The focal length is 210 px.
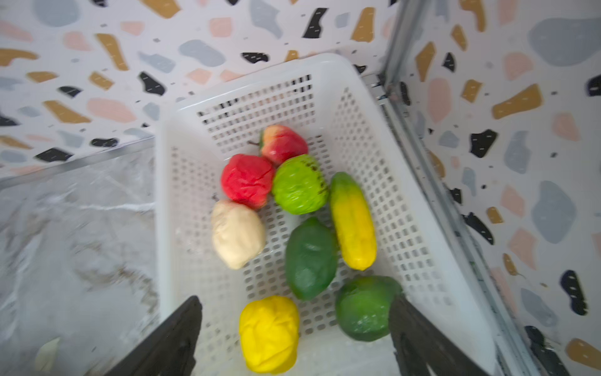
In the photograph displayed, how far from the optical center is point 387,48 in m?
0.371

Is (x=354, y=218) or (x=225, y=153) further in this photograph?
(x=225, y=153)

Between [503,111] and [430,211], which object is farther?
[503,111]

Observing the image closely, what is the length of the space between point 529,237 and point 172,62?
1.682 ft

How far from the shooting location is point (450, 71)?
0.960 ft

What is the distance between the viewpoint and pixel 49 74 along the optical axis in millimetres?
286

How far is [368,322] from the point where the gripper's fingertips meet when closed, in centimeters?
15.5

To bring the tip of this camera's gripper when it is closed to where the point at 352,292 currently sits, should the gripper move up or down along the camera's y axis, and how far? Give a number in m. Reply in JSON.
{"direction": "down", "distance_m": 0.055}

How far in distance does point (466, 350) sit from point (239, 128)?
341mm

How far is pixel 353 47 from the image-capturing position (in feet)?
1.164

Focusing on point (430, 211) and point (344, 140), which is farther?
point (344, 140)

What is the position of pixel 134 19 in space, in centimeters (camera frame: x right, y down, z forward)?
(-19.9, -19.1, 25.7)

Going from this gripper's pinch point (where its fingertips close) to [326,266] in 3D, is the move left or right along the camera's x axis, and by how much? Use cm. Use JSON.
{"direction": "right", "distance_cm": 3.4}

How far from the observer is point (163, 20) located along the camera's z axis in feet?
0.870

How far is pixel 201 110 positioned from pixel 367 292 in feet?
0.962

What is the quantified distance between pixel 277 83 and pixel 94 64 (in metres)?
0.255

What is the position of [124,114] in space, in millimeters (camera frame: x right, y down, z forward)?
(-301, -117, 367)

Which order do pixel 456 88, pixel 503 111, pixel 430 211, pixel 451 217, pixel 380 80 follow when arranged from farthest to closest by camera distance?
pixel 380 80 > pixel 451 217 > pixel 456 88 > pixel 503 111 > pixel 430 211

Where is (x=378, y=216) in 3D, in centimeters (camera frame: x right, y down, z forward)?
(10.2, 3.5, 26.0)

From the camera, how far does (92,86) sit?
31.5 centimetres

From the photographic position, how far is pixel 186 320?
81 mm

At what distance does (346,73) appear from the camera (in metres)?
0.267

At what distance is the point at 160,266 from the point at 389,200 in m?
0.247

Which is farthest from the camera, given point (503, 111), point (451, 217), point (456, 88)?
point (451, 217)

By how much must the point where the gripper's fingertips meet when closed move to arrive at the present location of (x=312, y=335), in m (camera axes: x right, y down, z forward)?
(0.021, 0.122, 0.164)

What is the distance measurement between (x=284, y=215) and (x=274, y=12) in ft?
0.867

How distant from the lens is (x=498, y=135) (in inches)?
9.88
